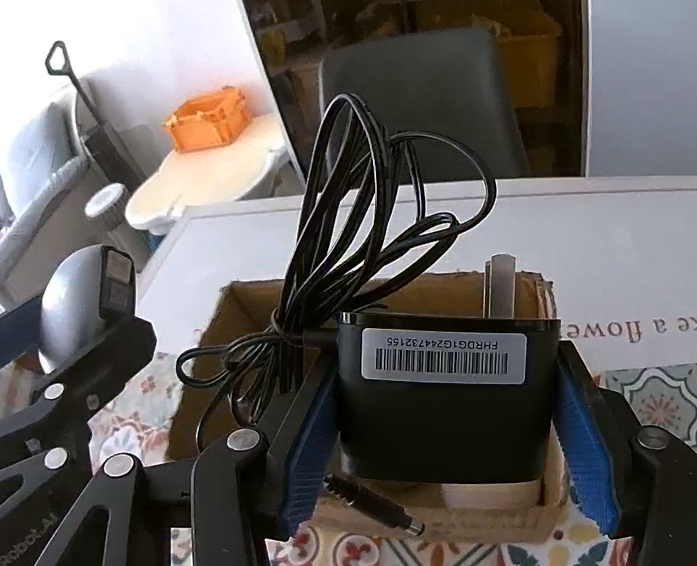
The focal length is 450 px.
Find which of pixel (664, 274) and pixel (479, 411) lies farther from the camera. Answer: Looks like pixel (664, 274).
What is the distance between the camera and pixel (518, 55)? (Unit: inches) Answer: Looks like 37.8 in.
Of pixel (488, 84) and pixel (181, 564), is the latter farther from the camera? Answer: No
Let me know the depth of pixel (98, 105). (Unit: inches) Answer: Looks like 71.0 in.
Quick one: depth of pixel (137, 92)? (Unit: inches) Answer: Approximately 66.5 in.
